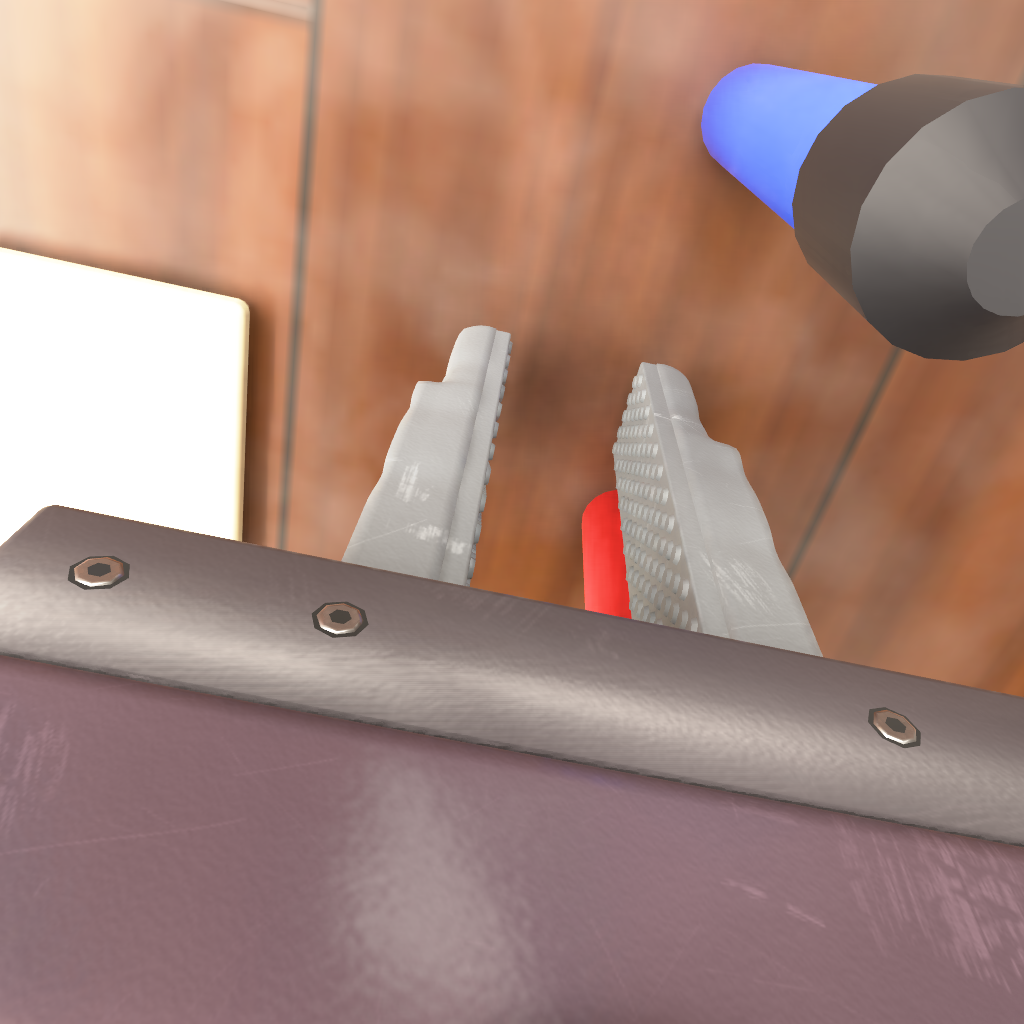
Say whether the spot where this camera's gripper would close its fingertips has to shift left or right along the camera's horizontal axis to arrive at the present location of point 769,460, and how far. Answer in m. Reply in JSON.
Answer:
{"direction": "right", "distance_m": 0.054}

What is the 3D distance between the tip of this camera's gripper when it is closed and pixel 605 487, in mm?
36

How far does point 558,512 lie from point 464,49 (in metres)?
0.110

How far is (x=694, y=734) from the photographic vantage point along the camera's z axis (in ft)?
0.218

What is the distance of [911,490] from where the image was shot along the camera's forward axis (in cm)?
20.7

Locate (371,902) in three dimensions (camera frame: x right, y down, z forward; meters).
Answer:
(-0.008, 0.023, 0.048)

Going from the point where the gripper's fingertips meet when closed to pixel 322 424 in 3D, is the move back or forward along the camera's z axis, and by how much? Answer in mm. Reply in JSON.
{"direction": "forward", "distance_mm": 22}

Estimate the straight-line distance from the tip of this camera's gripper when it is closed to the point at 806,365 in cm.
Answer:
5.9

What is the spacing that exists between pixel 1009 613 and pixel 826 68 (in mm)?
154

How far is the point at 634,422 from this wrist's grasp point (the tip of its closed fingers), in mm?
20

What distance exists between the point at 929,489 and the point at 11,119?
23.1cm

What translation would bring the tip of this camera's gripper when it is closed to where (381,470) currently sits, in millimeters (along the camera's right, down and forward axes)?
(-46, 16, 28)

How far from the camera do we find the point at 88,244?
18.5 cm

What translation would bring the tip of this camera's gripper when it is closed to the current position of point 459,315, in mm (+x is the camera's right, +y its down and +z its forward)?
(-24, -20, 6)

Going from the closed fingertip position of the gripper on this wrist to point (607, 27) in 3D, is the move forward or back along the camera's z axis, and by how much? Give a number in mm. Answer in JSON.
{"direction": "back", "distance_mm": 26}

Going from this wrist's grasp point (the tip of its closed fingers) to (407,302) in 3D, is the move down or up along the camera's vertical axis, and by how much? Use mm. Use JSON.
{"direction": "up", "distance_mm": 22}

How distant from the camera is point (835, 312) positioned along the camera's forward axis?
0.184 m

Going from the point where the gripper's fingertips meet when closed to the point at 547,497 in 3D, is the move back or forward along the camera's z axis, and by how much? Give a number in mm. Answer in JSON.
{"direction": "forward", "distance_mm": 30}

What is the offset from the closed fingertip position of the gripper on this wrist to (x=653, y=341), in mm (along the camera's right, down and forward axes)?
(22, -14, 6)

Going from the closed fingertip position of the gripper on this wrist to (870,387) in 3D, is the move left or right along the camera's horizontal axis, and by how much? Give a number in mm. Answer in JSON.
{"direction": "right", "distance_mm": 74}
